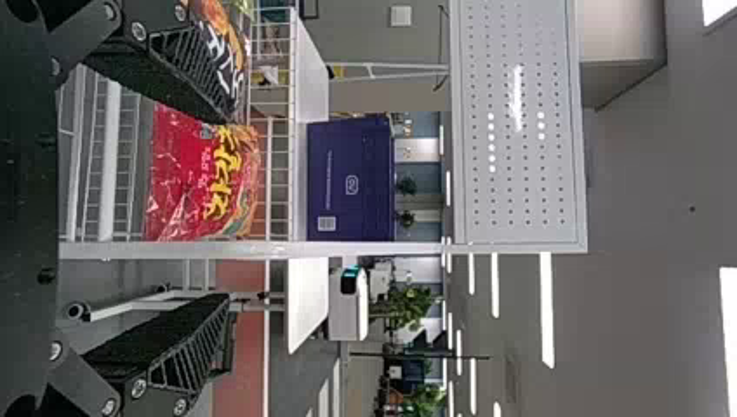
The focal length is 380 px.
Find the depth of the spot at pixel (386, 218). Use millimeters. 515 millimeters
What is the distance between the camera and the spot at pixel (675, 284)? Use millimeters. 2111 millimeters
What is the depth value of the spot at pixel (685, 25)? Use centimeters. 201.8 centimeters
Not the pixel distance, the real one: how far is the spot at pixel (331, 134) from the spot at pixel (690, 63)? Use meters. 2.322 meters
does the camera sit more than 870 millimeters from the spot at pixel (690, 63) yes
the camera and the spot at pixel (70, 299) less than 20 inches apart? no
